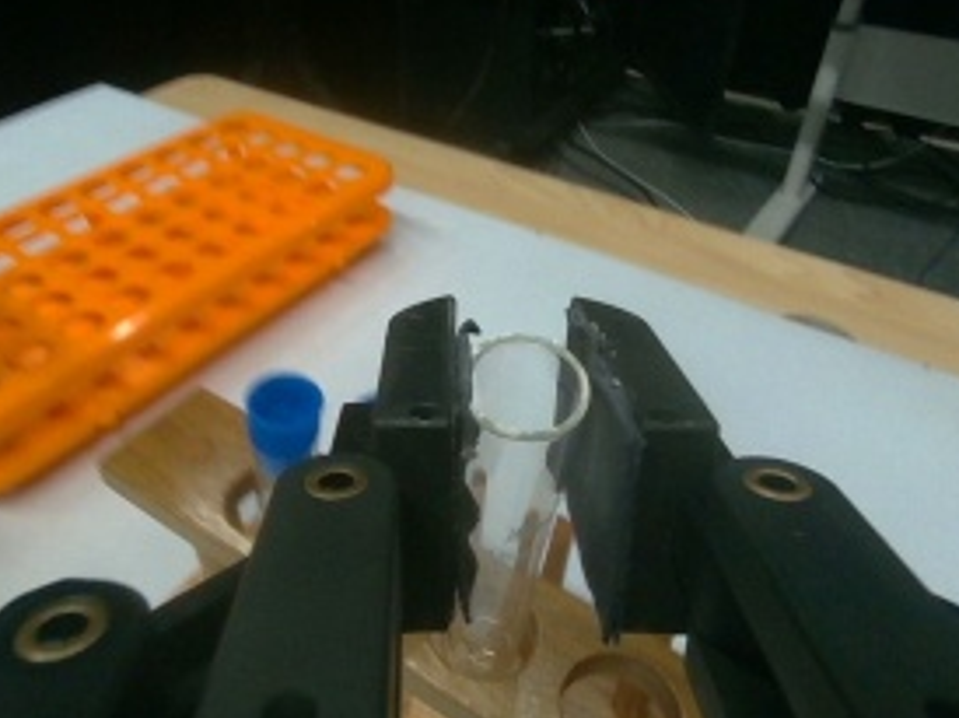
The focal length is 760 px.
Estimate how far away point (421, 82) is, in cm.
160.5
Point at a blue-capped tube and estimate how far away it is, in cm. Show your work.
Location: (285, 422)
Edges: (250, 439), (316, 430)
Span in the image = sqrt((316 - 250)^2 + (439 - 430)^2) = 67 px
Physical span: about 1.4 cm
Distance from the camera = focal length * physical span / span in the image = 760 * 1.4 / 67 = 15.9 cm
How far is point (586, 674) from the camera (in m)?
0.152
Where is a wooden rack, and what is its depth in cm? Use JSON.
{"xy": [204, 471], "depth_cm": 19.0}
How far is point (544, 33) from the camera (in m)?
1.675
